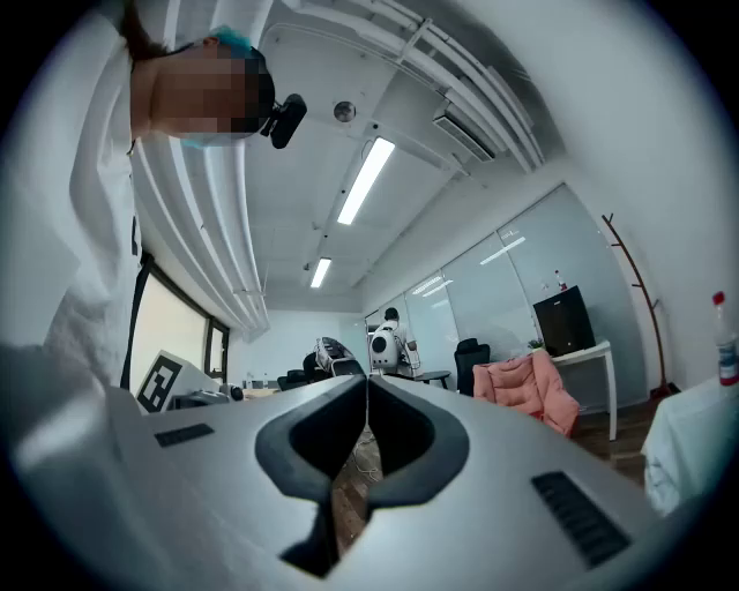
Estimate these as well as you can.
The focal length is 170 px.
<question>Range to point [427, 276]?</question>
<answer>10.2 ft</answer>
<question>How much distance separates the camera from point [455, 306]?</question>
<answer>8.3 ft</answer>
<question>Distance of point [514, 277] from the lens?</question>
<answer>5.7 ft</answer>
<question>Point [331, 253] — depth?</question>
<answer>12.6 ft</answer>
<question>Work out how far point [427, 276] is from point [320, 191].</question>
<answer>7.5 ft</answer>
<question>How distant is point [296, 282] from point [467, 320]?</question>
<answer>13.6 ft</answer>
<question>camera to point [320, 191] distance pls</question>
<answer>7.2 ft</answer>
